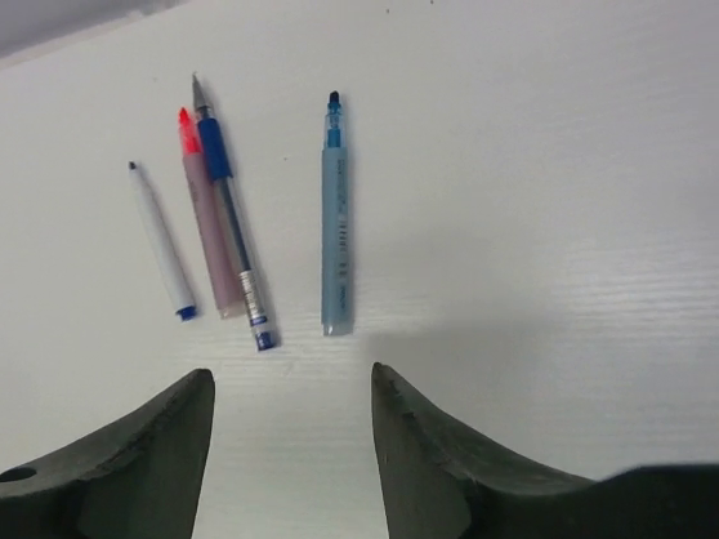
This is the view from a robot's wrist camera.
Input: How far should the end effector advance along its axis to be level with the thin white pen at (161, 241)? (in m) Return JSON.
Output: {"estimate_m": 0.109}
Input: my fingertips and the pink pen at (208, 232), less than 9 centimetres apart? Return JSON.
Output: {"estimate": false}
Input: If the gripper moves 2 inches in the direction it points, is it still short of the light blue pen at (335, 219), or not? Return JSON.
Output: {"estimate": true}
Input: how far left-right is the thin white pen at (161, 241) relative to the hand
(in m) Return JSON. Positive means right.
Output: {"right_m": -0.068}
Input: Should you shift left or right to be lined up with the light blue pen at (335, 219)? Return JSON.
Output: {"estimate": "right"}
